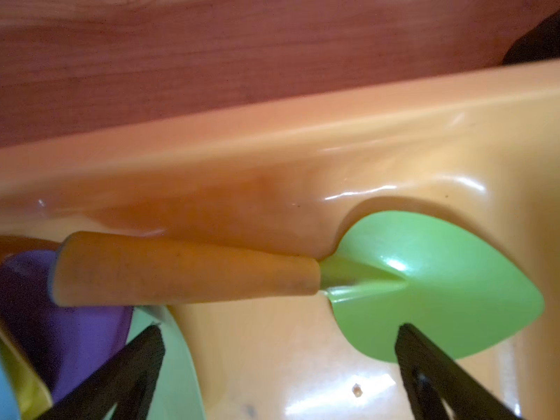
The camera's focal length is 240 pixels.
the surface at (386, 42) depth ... 0.127 meters
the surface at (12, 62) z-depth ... 0.114 meters
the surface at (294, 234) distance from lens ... 0.121 meters
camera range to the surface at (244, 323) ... 0.121 meters
